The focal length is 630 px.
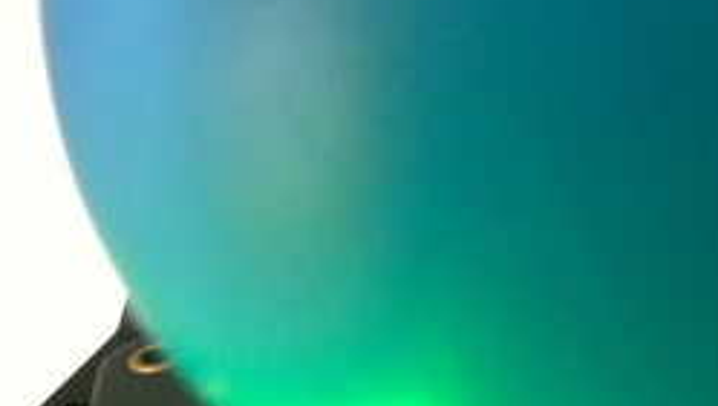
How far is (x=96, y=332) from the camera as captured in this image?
0.645ft

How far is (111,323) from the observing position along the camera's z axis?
19.8cm

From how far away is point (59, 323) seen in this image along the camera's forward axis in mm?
200

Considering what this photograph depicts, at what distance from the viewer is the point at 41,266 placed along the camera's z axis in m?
0.214

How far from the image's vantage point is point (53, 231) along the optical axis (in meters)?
0.222

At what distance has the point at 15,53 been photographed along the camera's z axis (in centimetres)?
28.3

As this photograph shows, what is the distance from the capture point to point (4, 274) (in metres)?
0.213

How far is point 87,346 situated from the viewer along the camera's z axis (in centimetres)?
19.4
